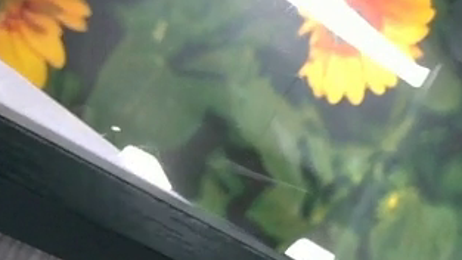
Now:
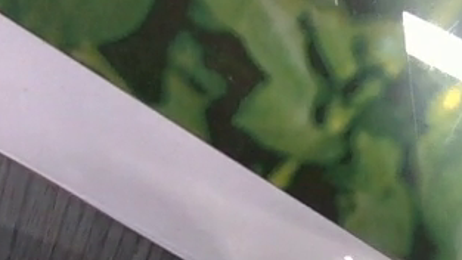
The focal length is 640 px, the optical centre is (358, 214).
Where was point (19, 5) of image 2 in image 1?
[104, 120]
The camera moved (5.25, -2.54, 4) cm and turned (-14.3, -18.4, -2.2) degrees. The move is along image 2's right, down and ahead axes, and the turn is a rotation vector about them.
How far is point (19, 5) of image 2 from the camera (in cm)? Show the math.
Same point in image 1: (104, 120)
Lens distortion: small
Corrected for the turn = (104, 120) rotated by (14.3, 18.4, 2.2) degrees = (320, -47)
Parallax in x = 320 - 19 = 301 px
Pixels from centre = 320 - 358 = -38 px
Depth = (focal length · move right - pixels from centre · move ahead) / parallax = (640 · 5.25 - (-38) · 4) / 301 = (3360 - (-152)) / 301 = 3512 / 301 = 11.7 cm
